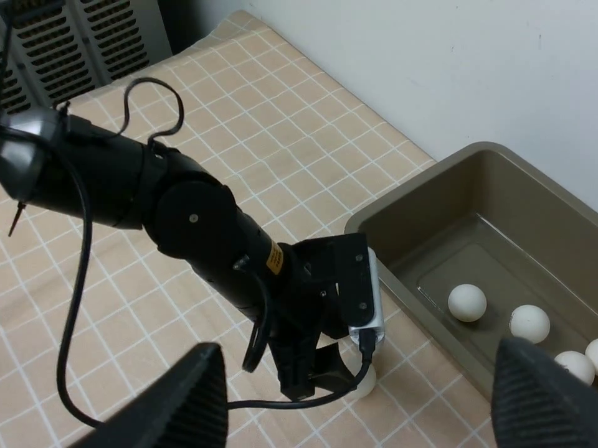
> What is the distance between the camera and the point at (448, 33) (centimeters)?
64.3
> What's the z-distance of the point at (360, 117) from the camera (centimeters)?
83.1
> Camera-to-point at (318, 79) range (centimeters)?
88.6
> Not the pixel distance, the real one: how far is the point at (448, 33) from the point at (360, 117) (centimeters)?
21.3
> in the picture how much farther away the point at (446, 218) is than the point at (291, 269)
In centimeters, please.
26.5
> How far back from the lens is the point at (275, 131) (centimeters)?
81.7
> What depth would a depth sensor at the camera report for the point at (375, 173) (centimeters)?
75.8
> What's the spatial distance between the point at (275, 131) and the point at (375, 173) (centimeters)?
16.2
